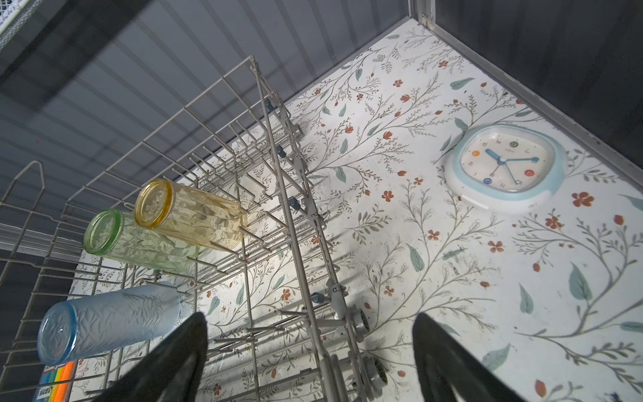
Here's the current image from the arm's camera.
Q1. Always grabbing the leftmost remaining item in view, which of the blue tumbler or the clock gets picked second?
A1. the clock

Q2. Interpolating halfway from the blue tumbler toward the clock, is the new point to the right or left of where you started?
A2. right

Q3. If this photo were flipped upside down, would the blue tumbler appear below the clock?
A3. no

